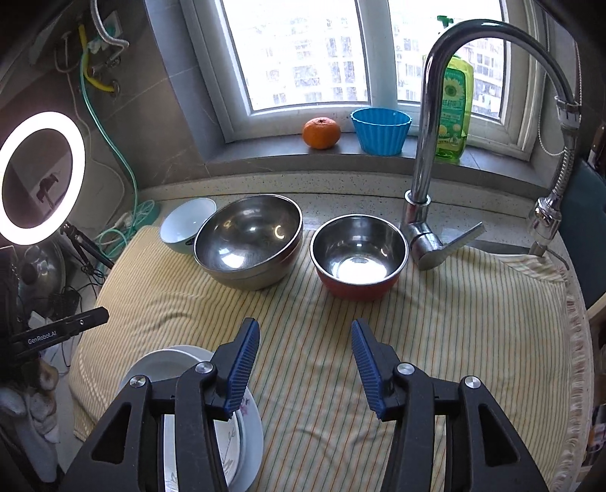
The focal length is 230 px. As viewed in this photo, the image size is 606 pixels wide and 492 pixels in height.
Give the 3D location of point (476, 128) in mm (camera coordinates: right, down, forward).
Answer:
(396, -311, 362)

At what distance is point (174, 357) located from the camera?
0.215 meters

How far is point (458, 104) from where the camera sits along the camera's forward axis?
0.838ft

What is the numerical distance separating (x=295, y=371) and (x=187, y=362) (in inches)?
4.66

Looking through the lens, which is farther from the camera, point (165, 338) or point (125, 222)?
point (125, 222)

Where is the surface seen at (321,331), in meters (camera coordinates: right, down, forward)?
(0.019, 0.079, 0.262)

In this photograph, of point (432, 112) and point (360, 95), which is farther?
point (360, 95)

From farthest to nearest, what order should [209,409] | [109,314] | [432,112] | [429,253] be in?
1. [109,314]
2. [429,253]
3. [432,112]
4. [209,409]

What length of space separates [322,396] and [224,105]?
2.038ft

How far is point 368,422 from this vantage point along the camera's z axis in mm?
191

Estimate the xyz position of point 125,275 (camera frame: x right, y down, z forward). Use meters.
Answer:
(-0.372, 0.025, 0.382)

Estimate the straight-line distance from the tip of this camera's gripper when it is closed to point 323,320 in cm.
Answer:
14.5

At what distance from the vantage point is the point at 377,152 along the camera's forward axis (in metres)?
0.376

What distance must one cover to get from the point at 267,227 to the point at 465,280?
28.4 cm

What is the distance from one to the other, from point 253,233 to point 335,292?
149 millimetres

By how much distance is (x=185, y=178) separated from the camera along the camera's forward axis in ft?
1.744

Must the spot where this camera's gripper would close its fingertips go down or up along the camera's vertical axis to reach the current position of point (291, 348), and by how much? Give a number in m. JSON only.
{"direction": "down", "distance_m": 0.060}

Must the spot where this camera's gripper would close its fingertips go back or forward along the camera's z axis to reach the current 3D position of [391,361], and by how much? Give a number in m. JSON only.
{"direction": "back", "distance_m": 0.048}

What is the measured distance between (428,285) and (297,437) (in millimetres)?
235

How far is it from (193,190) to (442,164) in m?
0.579

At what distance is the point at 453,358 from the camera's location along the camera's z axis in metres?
0.210

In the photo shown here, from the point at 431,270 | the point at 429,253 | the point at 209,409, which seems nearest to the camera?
the point at 209,409

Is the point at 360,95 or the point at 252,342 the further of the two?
the point at 360,95

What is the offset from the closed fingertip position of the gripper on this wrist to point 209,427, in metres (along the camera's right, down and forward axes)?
(-0.028, 0.010, -0.079)

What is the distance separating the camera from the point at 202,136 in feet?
1.488

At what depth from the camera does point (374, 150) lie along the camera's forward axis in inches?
14.78

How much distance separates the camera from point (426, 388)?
0.062 meters
